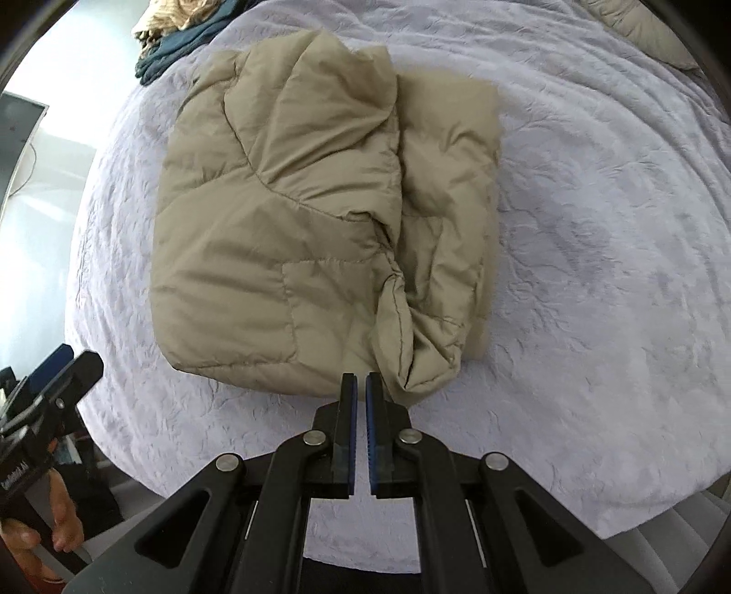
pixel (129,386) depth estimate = 34 cm.
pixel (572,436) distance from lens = 17 cm.
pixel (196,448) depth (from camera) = 28 cm.
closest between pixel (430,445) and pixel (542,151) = Pixel (430,445).
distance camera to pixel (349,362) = 15 cm.
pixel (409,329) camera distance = 14 cm.
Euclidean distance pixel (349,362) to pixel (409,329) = 4 cm.
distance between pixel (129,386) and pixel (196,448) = 19 cm.
